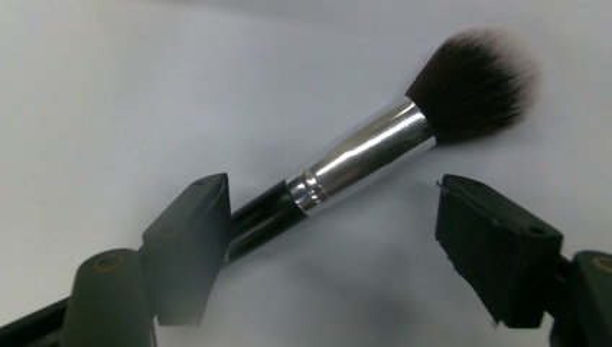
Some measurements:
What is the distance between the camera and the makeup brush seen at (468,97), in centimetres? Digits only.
9.5
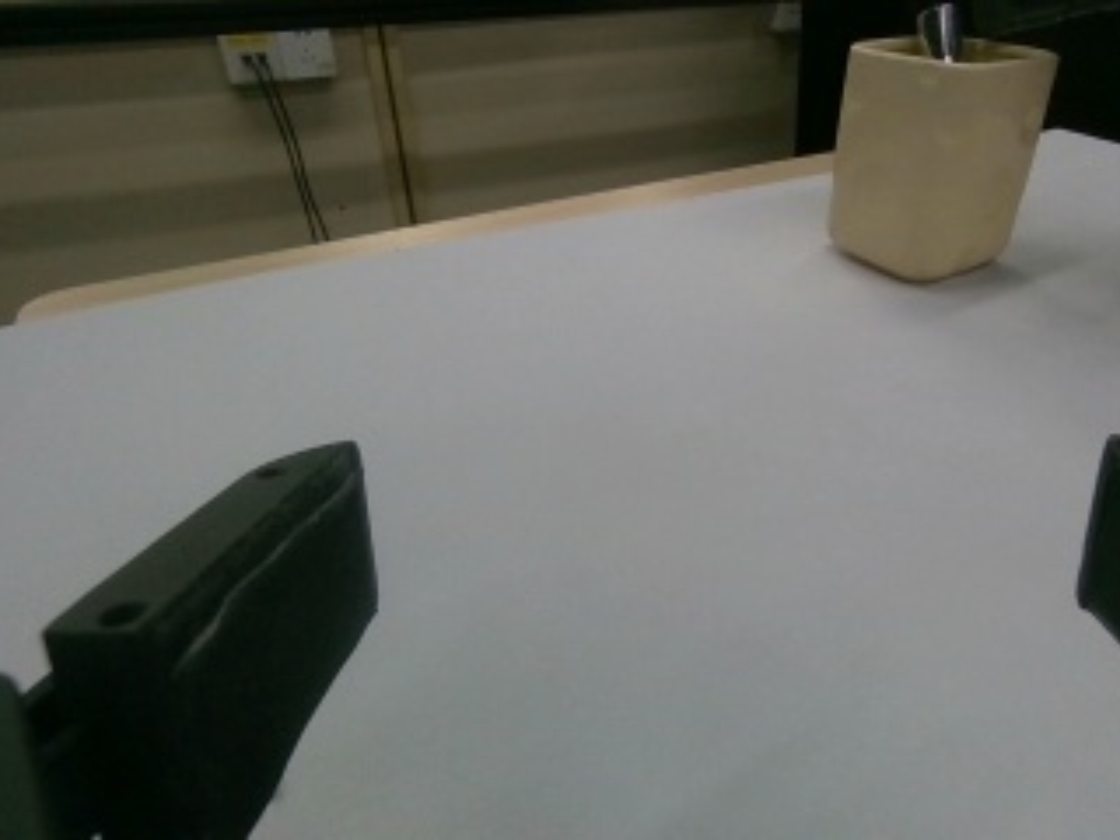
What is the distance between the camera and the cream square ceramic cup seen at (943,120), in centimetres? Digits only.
34.5
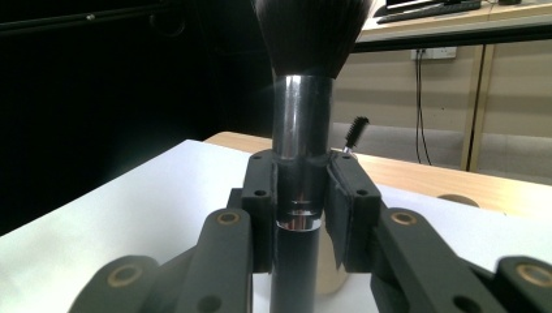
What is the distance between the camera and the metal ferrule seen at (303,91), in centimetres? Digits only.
7.8
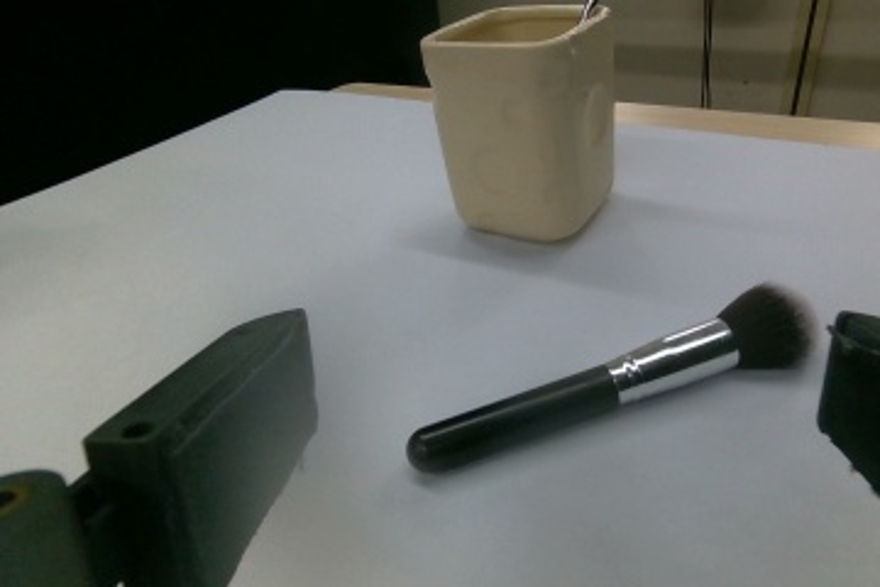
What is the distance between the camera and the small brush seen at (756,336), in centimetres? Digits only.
20.3
